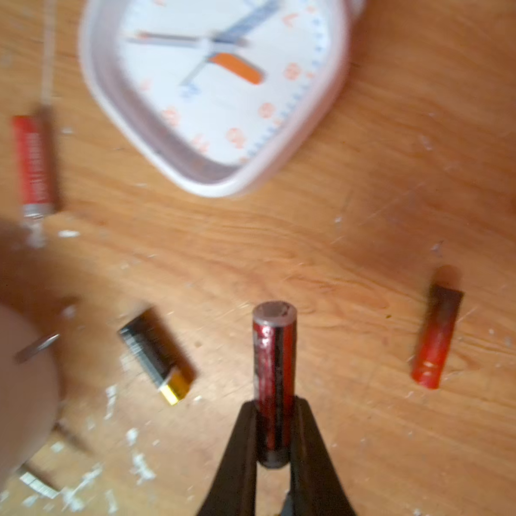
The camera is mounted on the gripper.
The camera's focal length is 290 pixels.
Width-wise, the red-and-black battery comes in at 12 millimetres.
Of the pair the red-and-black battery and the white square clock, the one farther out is the white square clock.
